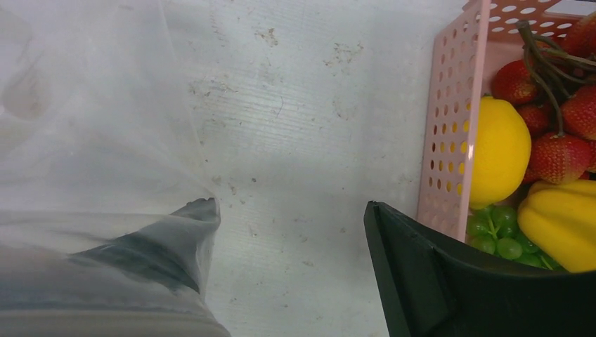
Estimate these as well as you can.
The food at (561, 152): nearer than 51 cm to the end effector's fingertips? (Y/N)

Y

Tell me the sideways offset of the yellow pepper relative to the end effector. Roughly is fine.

Right by 20 cm

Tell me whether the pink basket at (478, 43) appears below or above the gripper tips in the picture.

Above

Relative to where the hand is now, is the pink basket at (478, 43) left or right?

Right

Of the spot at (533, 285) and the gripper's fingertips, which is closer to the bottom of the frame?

The spot at (533, 285)

